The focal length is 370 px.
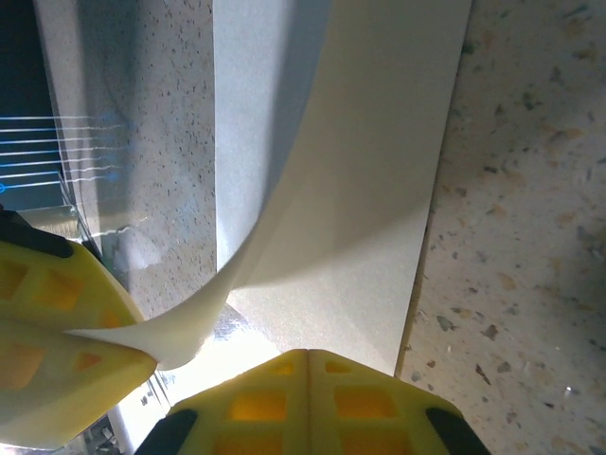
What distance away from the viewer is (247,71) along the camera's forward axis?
0.120 metres

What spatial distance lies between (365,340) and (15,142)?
2.275ft

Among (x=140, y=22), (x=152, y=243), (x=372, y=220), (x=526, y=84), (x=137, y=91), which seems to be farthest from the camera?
(x=152, y=243)

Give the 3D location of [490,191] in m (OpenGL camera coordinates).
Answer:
(0.034, 0.007, -0.067)

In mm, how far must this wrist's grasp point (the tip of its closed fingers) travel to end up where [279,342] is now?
49

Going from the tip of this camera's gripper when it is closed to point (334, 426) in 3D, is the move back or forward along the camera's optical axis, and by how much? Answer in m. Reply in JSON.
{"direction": "back", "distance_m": 0.034}

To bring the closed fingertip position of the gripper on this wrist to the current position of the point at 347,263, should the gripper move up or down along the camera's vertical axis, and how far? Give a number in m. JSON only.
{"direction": "up", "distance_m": 0.026}

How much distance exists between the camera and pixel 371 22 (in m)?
0.080

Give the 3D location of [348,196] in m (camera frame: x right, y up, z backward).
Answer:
(0.011, 0.009, -0.096)

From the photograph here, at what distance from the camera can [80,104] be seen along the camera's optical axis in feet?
1.172

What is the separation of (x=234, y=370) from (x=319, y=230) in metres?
0.109

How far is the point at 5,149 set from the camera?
57.6 centimetres

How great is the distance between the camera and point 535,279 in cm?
6.4

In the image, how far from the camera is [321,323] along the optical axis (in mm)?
117

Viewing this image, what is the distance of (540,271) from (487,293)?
0.43 inches

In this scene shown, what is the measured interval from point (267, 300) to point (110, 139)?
0.745 feet

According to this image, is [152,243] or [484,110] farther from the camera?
[152,243]

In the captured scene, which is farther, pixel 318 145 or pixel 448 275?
pixel 318 145

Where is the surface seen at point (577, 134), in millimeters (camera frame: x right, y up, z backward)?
(41, 15, -55)

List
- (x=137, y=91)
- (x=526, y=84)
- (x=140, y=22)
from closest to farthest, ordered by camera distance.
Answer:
(x=526, y=84), (x=140, y=22), (x=137, y=91)

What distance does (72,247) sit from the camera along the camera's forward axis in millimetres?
104

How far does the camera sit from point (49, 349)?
8.9 cm

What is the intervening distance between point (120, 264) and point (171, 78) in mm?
247

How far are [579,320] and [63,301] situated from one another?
0.375ft

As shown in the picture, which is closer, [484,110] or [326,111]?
[484,110]

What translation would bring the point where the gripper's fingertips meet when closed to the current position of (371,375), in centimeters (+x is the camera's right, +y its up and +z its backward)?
(1.2, 0.5, 1.8)

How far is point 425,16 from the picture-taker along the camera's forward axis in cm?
7.0
